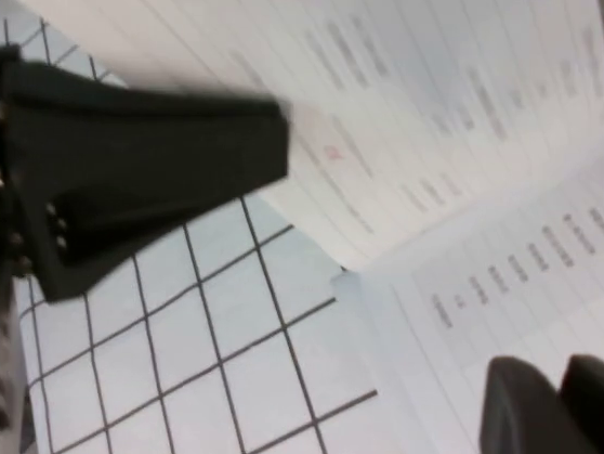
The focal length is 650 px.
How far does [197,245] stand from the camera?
1.208 ft

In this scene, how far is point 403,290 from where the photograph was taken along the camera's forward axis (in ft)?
0.916

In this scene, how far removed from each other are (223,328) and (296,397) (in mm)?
58

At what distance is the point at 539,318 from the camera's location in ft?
0.778

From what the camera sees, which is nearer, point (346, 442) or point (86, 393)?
point (346, 442)

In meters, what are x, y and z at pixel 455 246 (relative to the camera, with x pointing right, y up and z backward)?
(0.062, -0.008, -0.269)

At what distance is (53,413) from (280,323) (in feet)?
0.536

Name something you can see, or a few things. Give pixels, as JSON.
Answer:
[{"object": "raised leaf", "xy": [428, 96]}]

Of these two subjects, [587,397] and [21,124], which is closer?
[587,397]

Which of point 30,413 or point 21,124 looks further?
point 30,413

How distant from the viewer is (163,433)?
34.1 cm

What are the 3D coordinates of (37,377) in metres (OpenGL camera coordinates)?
(-0.164, -0.093, -0.404)

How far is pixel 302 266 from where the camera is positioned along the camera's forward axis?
1.076ft

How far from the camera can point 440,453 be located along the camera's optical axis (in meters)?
0.252

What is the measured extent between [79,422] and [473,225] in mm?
251

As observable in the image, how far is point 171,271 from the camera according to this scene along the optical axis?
37.3cm

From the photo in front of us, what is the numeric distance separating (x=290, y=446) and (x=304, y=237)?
100mm

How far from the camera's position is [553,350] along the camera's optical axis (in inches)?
9.03
